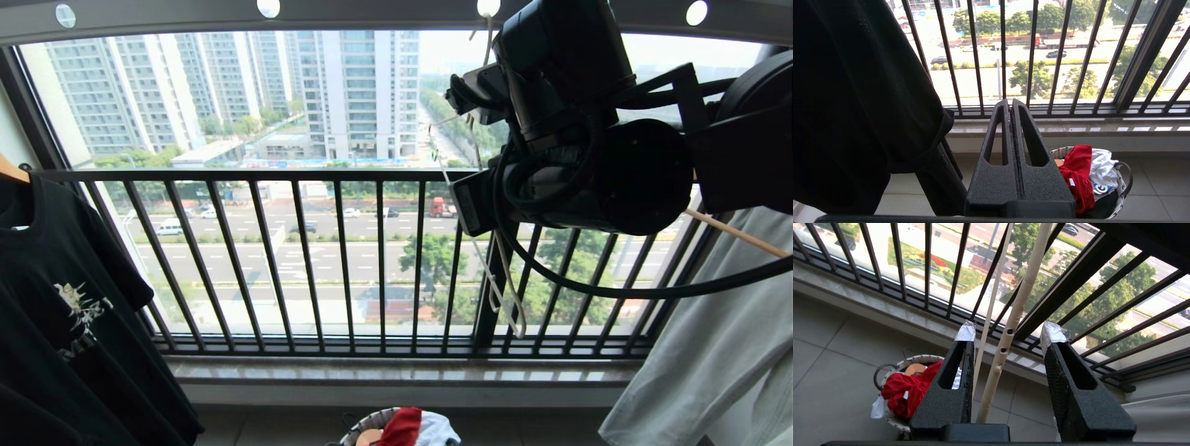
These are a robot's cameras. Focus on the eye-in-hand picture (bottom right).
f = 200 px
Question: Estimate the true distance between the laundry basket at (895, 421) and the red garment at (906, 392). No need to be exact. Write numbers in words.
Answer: Seventeen centimetres

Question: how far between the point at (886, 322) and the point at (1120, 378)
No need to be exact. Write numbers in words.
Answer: One hundred forty-eight centimetres

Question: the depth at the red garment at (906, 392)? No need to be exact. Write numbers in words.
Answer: Eighty-two centimetres

